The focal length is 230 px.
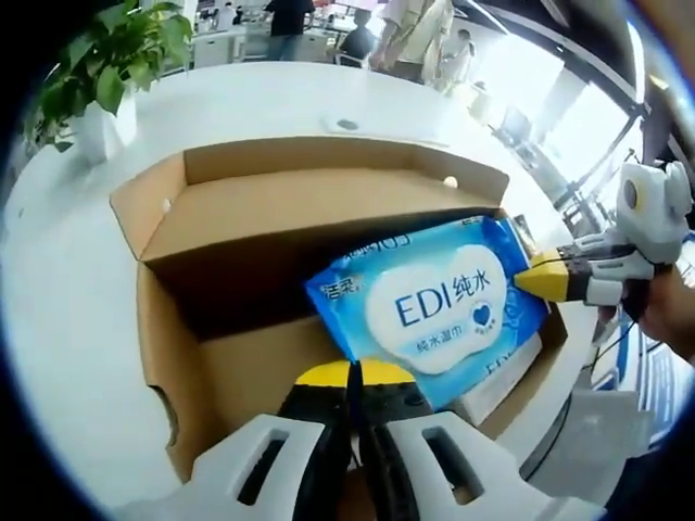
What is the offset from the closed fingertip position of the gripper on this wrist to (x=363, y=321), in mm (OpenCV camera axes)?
(6, -15, 0)

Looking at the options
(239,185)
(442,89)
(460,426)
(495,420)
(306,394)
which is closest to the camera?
(460,426)

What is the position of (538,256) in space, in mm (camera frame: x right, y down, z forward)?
(153, -2, 148)

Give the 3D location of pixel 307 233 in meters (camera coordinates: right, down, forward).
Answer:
(-0.026, -0.013, 0.122)

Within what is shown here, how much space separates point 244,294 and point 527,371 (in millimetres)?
231

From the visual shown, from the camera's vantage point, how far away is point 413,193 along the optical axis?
7.38 inches

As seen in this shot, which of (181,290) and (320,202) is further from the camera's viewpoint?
(320,202)

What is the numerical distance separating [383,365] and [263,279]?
88mm

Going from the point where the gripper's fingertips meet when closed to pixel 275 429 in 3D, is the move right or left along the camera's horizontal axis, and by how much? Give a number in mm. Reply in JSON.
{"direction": "left", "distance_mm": 22}

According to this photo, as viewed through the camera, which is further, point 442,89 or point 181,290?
point 442,89

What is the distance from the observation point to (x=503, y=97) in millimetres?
2724

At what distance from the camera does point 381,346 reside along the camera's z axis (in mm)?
121

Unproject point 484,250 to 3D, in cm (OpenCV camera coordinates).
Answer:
(9.8, -0.6, 15.5)

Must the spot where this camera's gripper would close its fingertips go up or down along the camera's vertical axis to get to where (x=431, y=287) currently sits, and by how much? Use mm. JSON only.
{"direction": "up", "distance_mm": 33}

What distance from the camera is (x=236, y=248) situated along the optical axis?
0.106 meters

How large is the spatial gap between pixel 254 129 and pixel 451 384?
402 millimetres

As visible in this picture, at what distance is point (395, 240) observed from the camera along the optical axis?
0.143 metres

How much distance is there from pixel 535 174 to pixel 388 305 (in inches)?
103.47

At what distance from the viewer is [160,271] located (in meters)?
0.089

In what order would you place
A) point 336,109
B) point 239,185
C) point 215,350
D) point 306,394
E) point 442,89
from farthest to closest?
point 442,89, point 336,109, point 239,185, point 215,350, point 306,394

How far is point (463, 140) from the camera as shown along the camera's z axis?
0.520m

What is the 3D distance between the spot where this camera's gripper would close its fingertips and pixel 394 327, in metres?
0.027

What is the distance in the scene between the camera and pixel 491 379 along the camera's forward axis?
4.90 inches

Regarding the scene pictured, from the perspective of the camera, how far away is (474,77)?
284.1 centimetres

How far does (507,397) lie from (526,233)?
0.366 m

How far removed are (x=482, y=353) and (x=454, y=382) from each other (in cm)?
2.9

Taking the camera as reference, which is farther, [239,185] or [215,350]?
[239,185]
